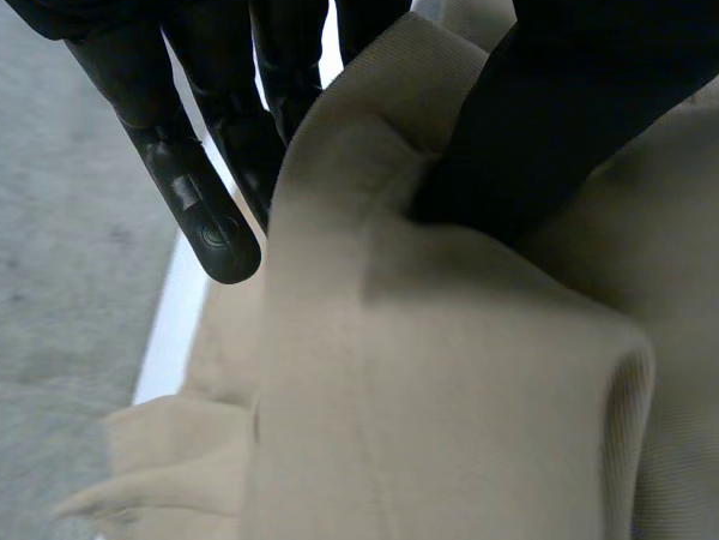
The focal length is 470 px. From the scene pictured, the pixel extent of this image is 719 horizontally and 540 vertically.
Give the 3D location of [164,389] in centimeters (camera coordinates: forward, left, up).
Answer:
(49.3, 20.6, -12.6)

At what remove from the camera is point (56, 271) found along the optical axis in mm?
556

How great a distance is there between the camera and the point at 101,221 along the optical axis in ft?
1.984

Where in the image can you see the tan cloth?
(452,389)

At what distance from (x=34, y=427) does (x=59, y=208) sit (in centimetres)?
25.9

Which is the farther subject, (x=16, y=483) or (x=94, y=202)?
(x=94, y=202)

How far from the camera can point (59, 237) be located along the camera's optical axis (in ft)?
1.861

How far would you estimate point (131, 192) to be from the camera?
0.640 meters

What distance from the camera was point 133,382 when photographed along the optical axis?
1.901 ft

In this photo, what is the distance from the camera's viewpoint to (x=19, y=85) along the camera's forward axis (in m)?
0.582

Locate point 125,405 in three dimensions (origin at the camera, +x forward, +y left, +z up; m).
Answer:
(0.566, 0.285, -0.164)

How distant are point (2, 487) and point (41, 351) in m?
0.141

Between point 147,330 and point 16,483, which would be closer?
point 16,483

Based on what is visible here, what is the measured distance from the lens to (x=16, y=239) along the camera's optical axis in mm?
537

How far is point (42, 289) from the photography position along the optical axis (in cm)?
54.1

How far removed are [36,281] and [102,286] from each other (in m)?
0.070

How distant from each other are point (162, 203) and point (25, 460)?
0.351 m
